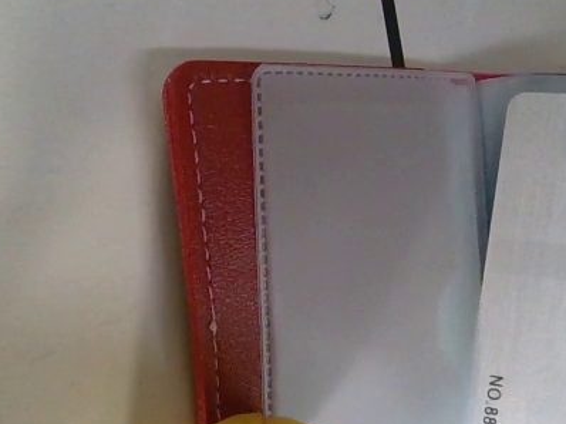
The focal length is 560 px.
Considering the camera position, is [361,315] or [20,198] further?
[361,315]

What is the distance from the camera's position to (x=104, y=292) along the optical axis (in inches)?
3.26

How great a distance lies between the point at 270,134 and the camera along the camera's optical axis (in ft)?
0.302

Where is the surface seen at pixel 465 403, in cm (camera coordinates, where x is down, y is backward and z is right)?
(4.0, -11.8, 3.8)

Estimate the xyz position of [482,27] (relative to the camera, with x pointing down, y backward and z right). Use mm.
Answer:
(-44, -141, 48)

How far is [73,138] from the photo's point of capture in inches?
3.20

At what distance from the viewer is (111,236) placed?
0.084m

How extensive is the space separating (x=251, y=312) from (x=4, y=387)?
0.038 m

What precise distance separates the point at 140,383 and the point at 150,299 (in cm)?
1.3

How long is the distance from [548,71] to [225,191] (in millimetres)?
111

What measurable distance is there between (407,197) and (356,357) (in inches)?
1.26

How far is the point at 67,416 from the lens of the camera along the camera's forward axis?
0.078 m

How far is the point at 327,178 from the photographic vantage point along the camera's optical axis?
0.323ft

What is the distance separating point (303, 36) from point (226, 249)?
4.6 cm

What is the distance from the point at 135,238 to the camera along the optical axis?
0.086 m

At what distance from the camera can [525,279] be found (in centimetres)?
11.6

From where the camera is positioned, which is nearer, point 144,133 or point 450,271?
point 144,133

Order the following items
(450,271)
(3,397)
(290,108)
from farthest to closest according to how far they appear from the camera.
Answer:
(450,271) → (290,108) → (3,397)

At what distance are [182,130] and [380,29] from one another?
56 mm

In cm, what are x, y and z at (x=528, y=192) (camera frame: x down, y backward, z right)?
(-0.4, -11.6, 4.9)

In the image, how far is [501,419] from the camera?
11.8 centimetres

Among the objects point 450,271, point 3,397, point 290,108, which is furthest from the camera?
point 450,271

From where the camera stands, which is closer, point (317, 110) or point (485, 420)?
point (317, 110)
